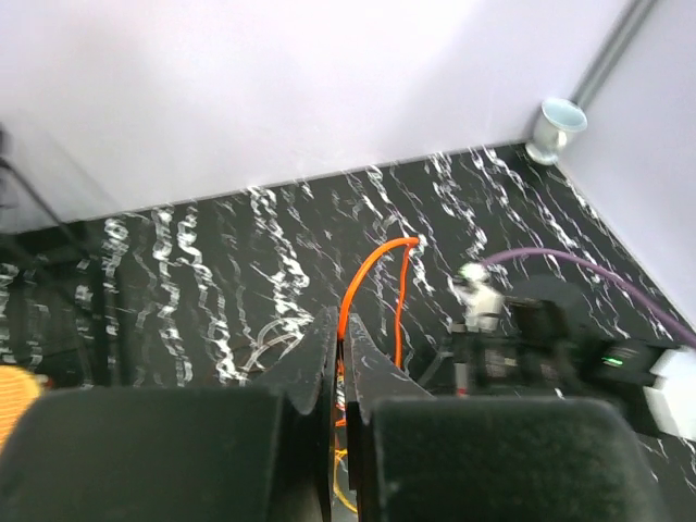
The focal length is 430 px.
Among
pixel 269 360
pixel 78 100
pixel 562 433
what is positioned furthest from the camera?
pixel 78 100

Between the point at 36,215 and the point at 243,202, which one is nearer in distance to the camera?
the point at 36,215

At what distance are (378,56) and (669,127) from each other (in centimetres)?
49.5

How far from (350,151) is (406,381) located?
2.303 ft

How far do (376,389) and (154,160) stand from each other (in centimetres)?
64.7

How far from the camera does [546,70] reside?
29.32 inches

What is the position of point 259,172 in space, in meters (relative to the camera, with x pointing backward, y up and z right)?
(-0.715, 0.156, -0.152)

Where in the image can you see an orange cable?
(402, 243)

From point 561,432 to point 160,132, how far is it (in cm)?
65.3

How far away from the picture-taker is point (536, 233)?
75.0 cm

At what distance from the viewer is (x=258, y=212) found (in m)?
0.71

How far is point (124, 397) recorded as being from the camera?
0.03 metres

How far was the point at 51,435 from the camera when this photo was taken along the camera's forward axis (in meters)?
0.03

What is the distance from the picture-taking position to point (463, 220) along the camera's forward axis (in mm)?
749

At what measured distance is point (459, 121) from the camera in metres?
0.78

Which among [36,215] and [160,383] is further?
[36,215]

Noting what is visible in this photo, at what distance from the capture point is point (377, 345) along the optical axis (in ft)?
0.35

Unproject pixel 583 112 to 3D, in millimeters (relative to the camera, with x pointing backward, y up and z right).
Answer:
(-826, 300, 460)
